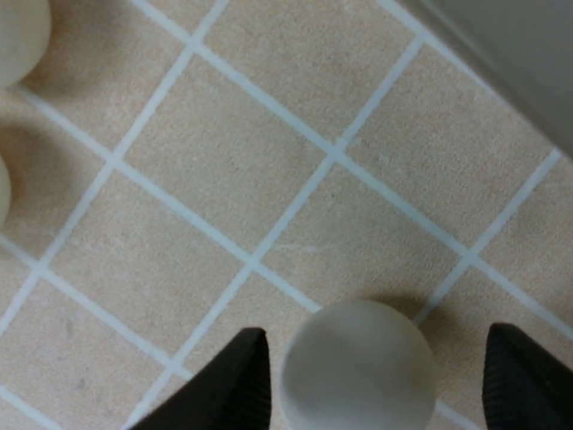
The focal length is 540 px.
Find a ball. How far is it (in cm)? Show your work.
Position in the image: (357, 381)
Endpoints: (282, 365), (433, 365)
Size in pixels = 433 - 282 = 151 px
True size ~ 3.7 cm
Depth = focal length * true size / size in pixels = 540 * 3.7 / 151 = 13.2 cm
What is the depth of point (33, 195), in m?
0.15
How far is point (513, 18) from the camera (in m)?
0.14
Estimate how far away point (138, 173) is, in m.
0.15
